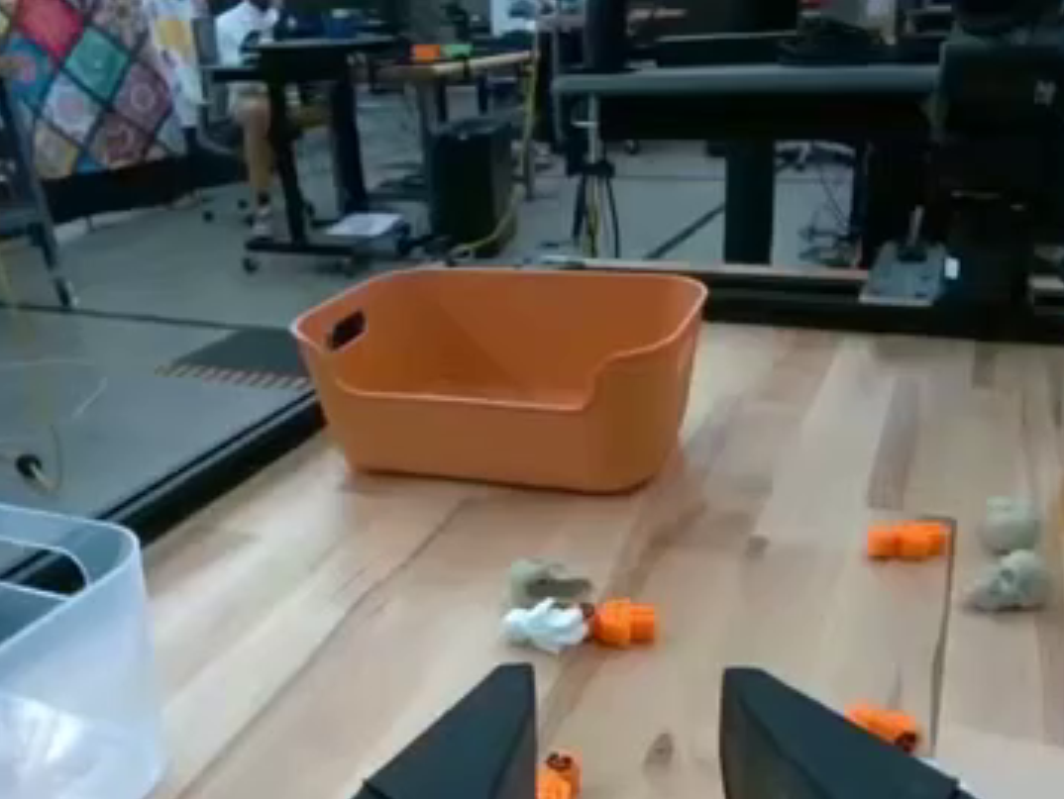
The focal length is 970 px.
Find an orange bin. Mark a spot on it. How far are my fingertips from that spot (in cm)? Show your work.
Where the fingertips would meet: pixel (632, 708), depth: about 11.0 cm
Orange bin: pixel (497, 372), depth: about 60.1 cm
Ahead = object depth - fingertip depth = 60.1 - 11.0 = 49.1 cm
Right of the fingertips: about -3.9 cm
Down from the fingertips: about -12.3 cm
Straight-line distance = sqrt(ahead^2 + right^2 + down^2) = sqrt(49.1^2 + (-3.9)^2 + (-12.3)^2) = 50.8 cm
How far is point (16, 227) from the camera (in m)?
4.249
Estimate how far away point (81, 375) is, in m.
3.318
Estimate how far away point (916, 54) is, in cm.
100.2
